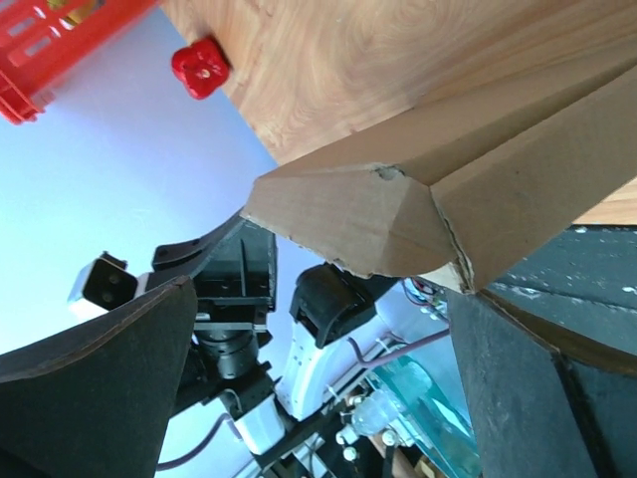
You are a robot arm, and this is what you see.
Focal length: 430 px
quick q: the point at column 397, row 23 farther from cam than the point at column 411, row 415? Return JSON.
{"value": false}
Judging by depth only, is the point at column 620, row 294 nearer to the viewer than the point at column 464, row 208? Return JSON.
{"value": false}
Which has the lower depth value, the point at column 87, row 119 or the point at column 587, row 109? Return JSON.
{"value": "point at column 587, row 109"}
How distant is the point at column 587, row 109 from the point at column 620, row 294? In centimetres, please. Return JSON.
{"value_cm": 21.0}
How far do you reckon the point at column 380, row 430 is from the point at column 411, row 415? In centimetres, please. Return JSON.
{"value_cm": 6.9}
